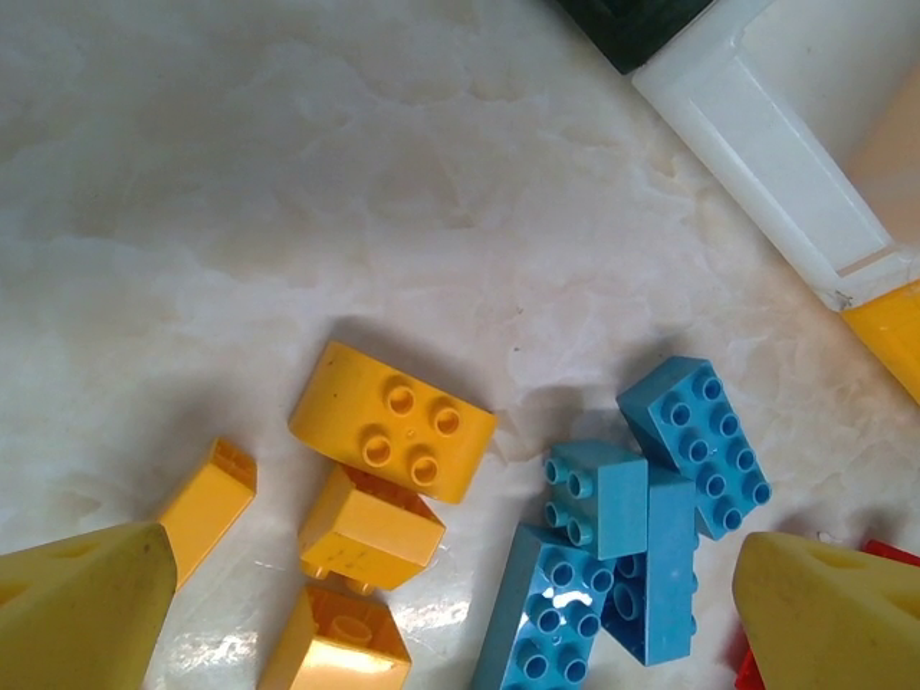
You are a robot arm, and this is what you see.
> Should a person facing the camera turn left to look at the yellow brick at x=209, y=503?
A) no
B) yes
A
> With only rightward moves allowed in the camera's view, which of the yellow lego at x=381, y=423 or the blue brick at x=679, y=413 should be moved to close the gap between them?
A) the blue brick
B) the yellow lego
B
> Which of the two gets the larger horizontal pixel coordinate, the blue brick at x=679, y=413 or the yellow brick at x=209, y=503?
A) the yellow brick
B) the blue brick
B
